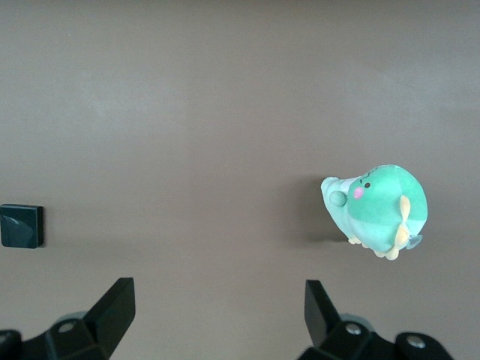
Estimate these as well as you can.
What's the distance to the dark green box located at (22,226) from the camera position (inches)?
About 22.1 inches

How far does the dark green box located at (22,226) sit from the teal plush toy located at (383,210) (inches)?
About 25.4 inches

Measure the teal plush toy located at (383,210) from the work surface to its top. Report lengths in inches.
About 7.4 inches

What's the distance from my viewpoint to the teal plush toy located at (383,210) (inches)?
About 15.0 inches

